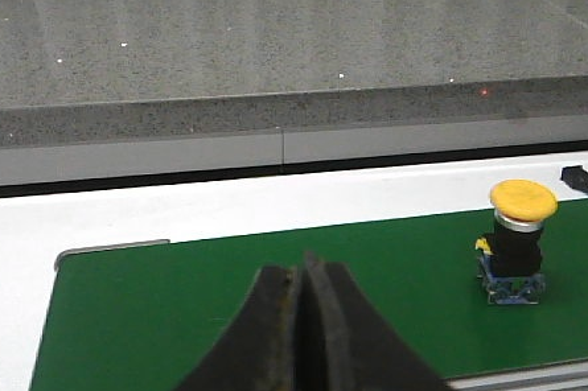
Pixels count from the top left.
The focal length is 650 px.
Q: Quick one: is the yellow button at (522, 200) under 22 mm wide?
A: no
